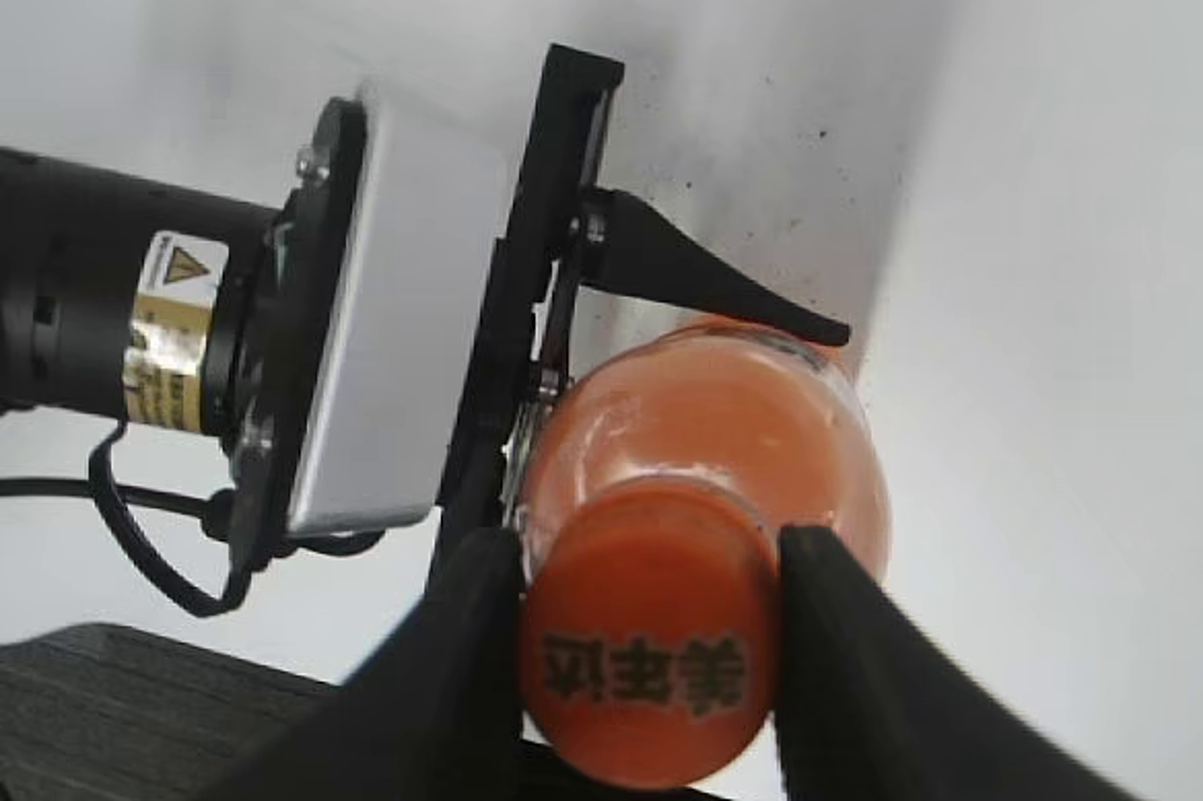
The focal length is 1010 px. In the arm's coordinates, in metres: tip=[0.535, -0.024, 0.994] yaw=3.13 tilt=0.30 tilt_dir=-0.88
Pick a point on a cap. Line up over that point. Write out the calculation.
Cap: at (649, 666)
Going straight down, the gripper lands at: (654, 603)
Gap right in the image ≈ 0.000 m
Gap up in the image ≈ -0.006 m
Image right, in the arm's axes = (cos(yaw), sin(yaw)) = (cos(3.13), sin(3.13)) = (-1.000, 0.012)
Image up, in the arm's axes = (-sin(yaw), cos(yaw)) = (-0.012, -1.000)
Move = gap right · image right + gap up · image up = 0.000 · (-1.000, 0.012) + (-0.006) · (-0.012, -1.000) = (0.000, 0.006) m
New position = tip + move = (0.535, -0.024) + (0.000, 0.006) = (0.535, -0.018) m
Length of the move = √(0.000² + 0.006²) = 0.006 m
Lined up already (within 0.02 m)? 0.006 < 0.02, so yes
